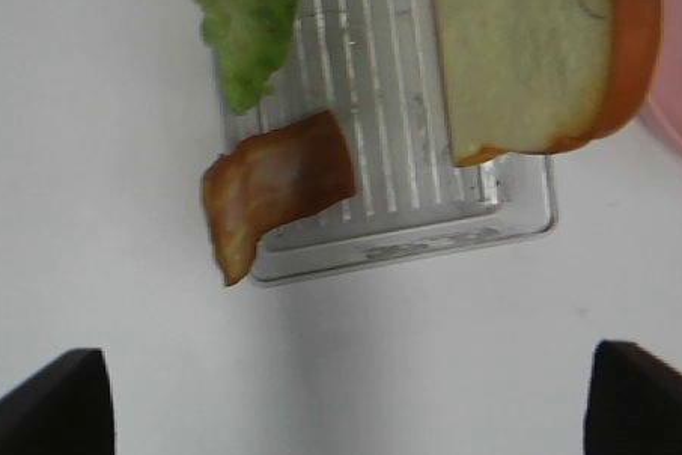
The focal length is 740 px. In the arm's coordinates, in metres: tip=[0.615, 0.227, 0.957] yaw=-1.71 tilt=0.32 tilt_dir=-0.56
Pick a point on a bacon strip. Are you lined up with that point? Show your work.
Bacon strip: at (288, 174)
Going straight down, the gripper lands at: (274, 234)
Offset right in the image ≈ 0.006 m
Offset up in the image ≈ 0.028 m
Image right, in the arm's axes = (cos(yaw), sin(yaw)) = (cos(-1.71), sin(-1.71)) = (-0.139, -0.990)
Image up, in the arm's axes = (-sin(yaw), cos(yaw)) = (0.990, -0.139)
Move = offset right × image right + offset up × image up = 0.006 × (-0.139, -0.990) + 0.028 × (0.990, -0.139) = (0.027, -0.010) m
New position = tip + move = (0.615, 0.227) + (0.027, -0.010) = (0.642, 0.217) m
Distance to move = √(0.027² + (-0.010)²) = 0.029 m
Lined up (within 0.02 m)? 0.029 ≥ 0.02, so no
